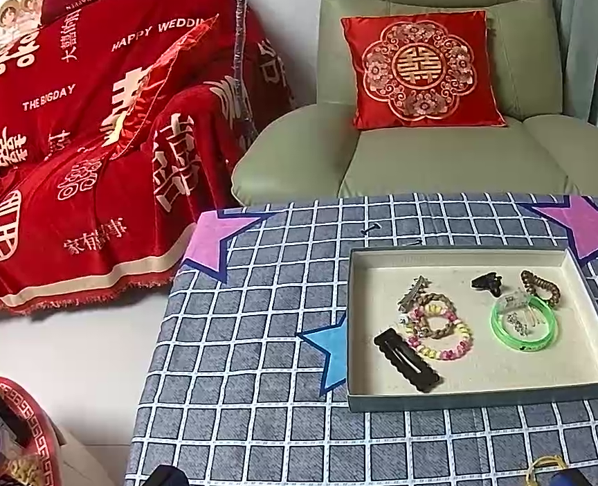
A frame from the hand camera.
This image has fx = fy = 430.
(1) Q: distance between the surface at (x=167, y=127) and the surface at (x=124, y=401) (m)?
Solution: 0.750 metres
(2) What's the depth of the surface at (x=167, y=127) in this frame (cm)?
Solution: 99.2 centimetres
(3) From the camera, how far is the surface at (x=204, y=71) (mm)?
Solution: 1168 millimetres
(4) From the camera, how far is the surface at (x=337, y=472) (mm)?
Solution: 344 millimetres
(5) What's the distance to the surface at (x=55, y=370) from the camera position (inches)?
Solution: 48.8 inches
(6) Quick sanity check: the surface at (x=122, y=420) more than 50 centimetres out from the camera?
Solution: yes
